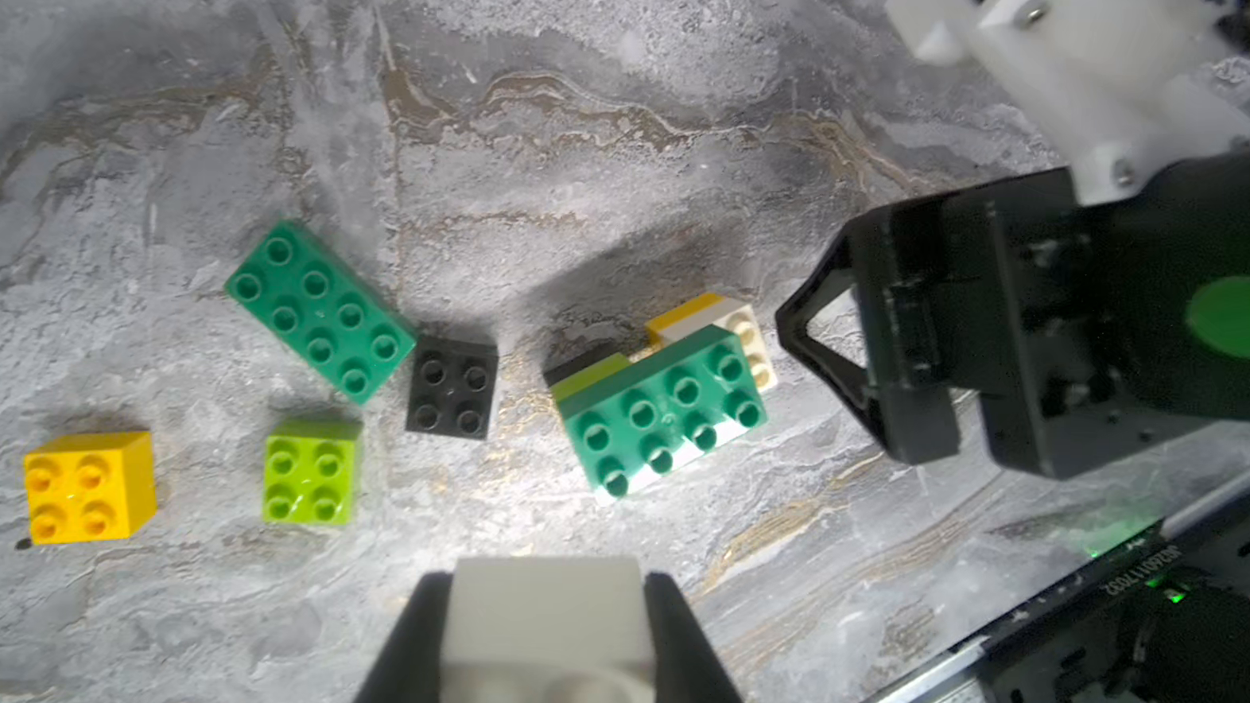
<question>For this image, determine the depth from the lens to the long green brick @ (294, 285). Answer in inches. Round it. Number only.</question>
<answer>8</answer>
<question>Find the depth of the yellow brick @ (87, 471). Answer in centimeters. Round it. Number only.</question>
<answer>19</answer>
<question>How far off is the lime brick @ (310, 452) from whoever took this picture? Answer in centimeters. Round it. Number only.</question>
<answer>20</answer>
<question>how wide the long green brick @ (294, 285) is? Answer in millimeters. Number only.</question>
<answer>34</answer>
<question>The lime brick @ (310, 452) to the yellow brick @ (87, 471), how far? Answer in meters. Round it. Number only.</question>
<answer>0.08</answer>
